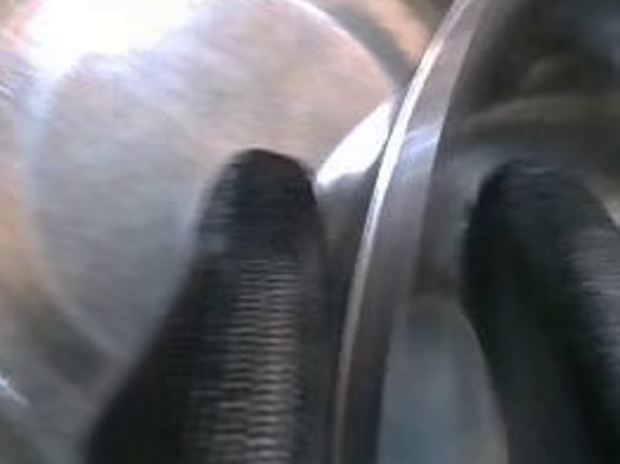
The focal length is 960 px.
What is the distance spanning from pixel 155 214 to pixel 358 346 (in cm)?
9.0

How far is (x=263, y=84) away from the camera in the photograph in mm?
182

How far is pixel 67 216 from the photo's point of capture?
17.0cm

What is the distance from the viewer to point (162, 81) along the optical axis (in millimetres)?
178

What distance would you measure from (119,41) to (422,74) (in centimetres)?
8.7

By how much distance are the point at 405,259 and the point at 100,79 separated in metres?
0.101

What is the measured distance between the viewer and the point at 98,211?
17.1 cm

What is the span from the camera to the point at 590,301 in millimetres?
73

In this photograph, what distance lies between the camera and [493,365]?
0.089 meters

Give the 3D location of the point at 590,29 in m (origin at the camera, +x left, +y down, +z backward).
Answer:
(-0.045, -0.032, -0.149)

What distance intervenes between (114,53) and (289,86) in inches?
1.32

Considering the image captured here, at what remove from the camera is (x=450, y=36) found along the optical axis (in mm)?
109

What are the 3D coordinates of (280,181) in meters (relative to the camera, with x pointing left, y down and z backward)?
(0.003, -0.005, -0.091)

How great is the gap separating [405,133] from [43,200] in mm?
91

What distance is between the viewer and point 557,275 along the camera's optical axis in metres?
0.077

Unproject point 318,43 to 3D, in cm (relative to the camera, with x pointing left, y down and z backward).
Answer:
(-0.2, -3.7, -18.7)

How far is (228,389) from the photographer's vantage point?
6.4cm
